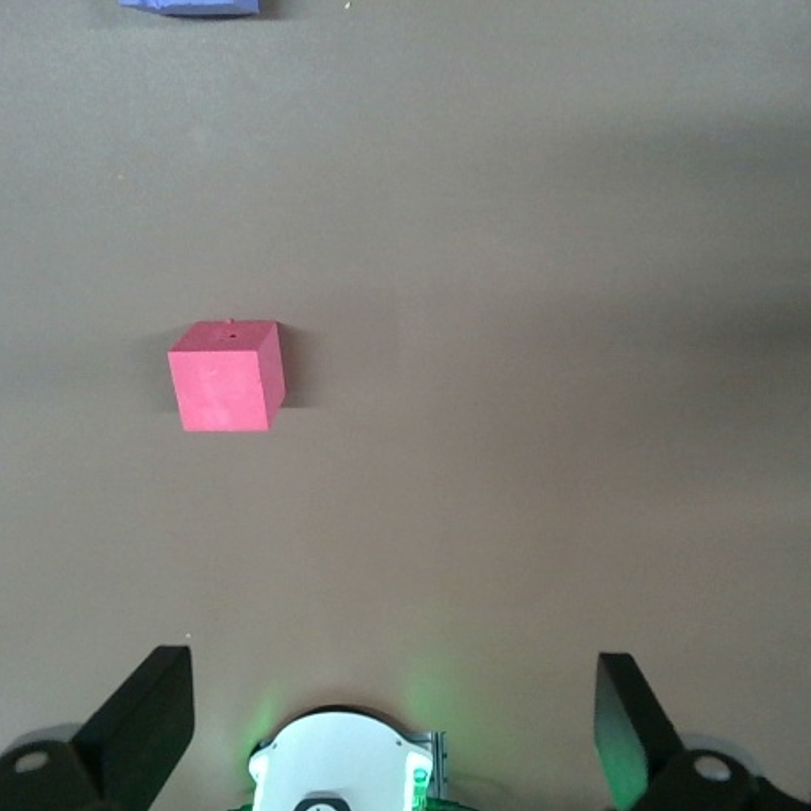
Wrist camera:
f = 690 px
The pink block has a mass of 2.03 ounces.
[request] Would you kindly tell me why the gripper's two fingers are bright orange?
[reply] They're actually black, not orange.
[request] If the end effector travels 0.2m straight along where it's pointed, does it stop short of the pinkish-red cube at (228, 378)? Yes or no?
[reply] yes
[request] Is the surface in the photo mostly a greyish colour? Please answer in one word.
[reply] Yes
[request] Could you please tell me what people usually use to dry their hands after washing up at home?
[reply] A towel
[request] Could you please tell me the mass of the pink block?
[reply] 2.03 ounces
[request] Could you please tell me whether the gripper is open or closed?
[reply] It is open.
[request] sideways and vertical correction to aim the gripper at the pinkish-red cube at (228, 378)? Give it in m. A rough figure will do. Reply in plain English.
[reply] The sideways and vertical offset from the gripper's axis to the pinkish-red cube at (228, 378) is 0.13m to the left and 0.07m up.
